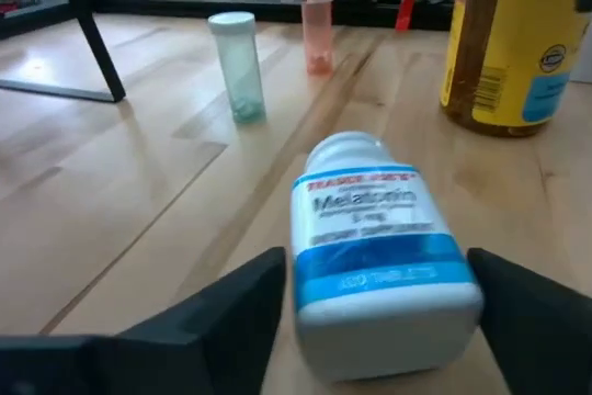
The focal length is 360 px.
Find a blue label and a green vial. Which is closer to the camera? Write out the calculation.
Blue label: pixel (377, 244), depth: about 9.8 cm
Green vial: pixel (238, 64), depth: about 21.4 cm
Comparison: 9.8 < 21.4
Answer: blue label
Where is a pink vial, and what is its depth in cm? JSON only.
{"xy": [318, 40], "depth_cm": 28.9}
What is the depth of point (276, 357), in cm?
11.2
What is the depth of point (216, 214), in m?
0.166
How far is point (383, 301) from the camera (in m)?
0.086
